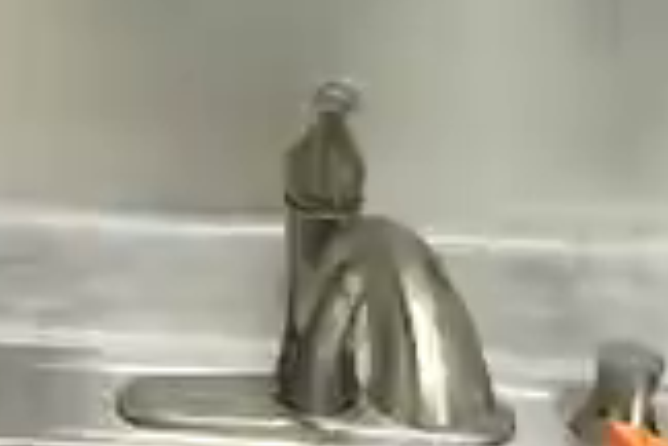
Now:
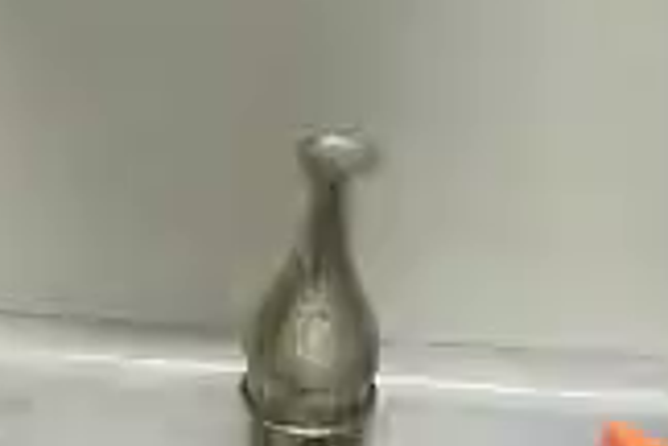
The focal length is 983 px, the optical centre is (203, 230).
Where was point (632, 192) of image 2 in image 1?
[514, 101]
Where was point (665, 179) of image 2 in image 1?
[533, 92]
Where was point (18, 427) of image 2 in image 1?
[114, 279]
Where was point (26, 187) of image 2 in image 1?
[130, 106]
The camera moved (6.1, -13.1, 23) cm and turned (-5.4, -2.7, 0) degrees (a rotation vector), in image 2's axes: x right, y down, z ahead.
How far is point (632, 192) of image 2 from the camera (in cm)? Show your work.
In image 1: (514, 101)
Lens distortion: small
With the camera's turn undone = (514, 101) rotated by (5.4, 2.7, 0) degrees = (572, 2)
Disparity in y = 2 - 192 = -190 px
Pixels from centre = 2 - 230 = -228 px
Depth = (focal length * move down - pixels from centre * move ahead) / disparity = (983 * (-13.1) - (-228) * 23) / (-190) = (-12877.3 - (-5244)) / (-190) = -7633.3 / (-190) = 40.2 cm
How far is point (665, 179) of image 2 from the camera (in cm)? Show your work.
In image 1: (533, 92)
Lens distortion: small
With the camera's turn undone = (533, 92) rotated by (5.4, 2.7, 0) degrees = (592, -7)
Disparity in y = -7 - 179 = -186 px
Pixels from centre = -7 - 230 = -237 px
Depth = (focal length * move down - pixels from centre * move ahead) / disparity = (983 * (-13.1) - (-237) * 23) / (-186) = (-12877.3 - (-5451)) / (-186) = -7426.3 / (-186) = 39.9 cm
